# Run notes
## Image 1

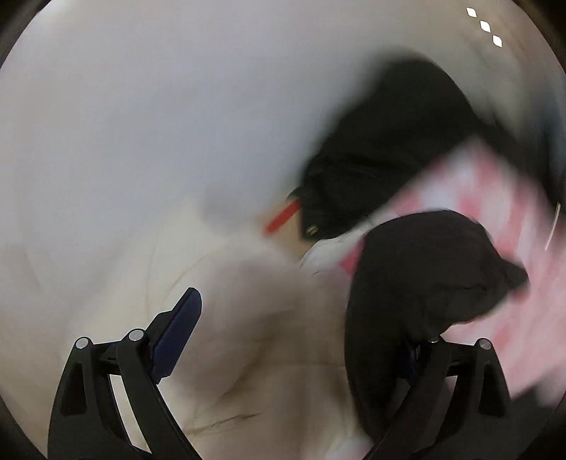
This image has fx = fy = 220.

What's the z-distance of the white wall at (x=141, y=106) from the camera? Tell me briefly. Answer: Roughly 0.184 meters.
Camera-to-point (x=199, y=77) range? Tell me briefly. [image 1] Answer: Maybe 0.212 meters.
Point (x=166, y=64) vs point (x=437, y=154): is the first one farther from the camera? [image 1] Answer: No
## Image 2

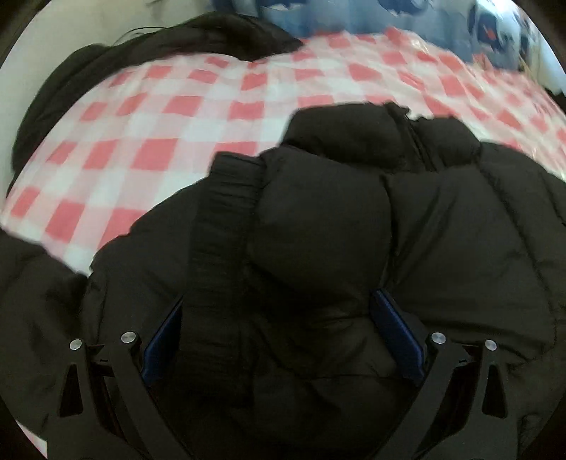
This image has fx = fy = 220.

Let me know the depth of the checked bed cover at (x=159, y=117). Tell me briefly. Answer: About 0.286 meters from the camera.
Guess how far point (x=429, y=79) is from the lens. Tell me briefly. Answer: Close to 0.305 meters.
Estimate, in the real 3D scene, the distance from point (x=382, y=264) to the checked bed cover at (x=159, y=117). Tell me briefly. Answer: roughly 0.373 meters
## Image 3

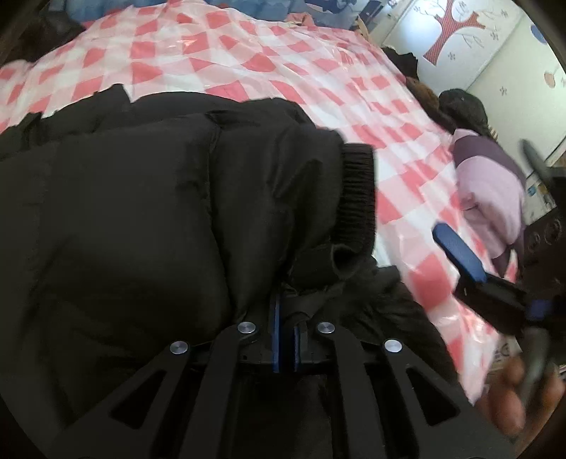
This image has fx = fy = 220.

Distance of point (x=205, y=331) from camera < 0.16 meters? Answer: Yes
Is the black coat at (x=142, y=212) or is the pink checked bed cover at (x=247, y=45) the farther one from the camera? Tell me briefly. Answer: Looks like the pink checked bed cover.
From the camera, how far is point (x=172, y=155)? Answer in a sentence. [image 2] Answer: Its depth is about 0.264 meters.
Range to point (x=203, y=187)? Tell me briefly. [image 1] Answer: Roughly 0.299 meters from the viewpoint.
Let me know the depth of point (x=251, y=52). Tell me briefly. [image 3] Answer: 0.346 meters, roughly.
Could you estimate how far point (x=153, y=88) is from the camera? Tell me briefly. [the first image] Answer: Depth: 0.183 meters.
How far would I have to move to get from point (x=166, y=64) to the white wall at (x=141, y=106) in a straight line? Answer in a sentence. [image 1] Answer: They're about 0.059 meters apart.
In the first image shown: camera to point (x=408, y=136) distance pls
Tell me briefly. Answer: Roughly 0.273 meters from the viewpoint.
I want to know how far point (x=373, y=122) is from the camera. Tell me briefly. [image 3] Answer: Looks like 0.381 meters.
